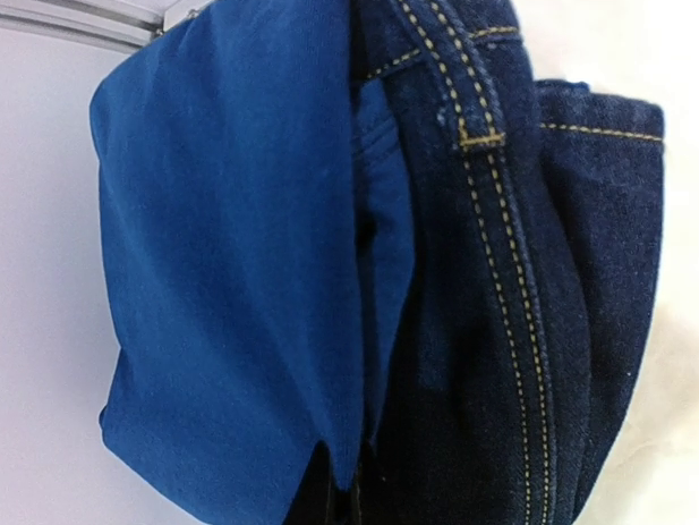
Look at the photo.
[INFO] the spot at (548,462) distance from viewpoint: 108 millimeters
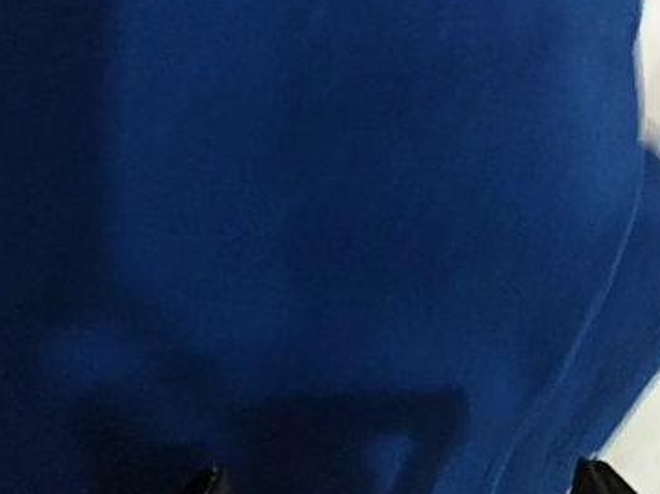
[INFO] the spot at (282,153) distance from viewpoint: 99 millimeters
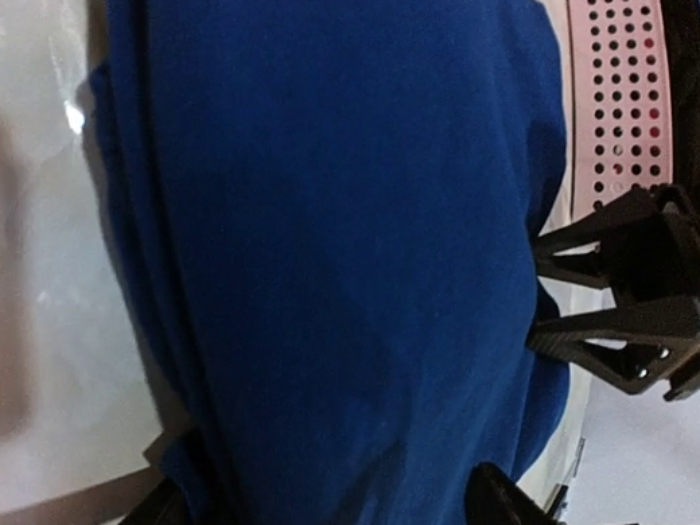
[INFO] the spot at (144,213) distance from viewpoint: 73 millimeters
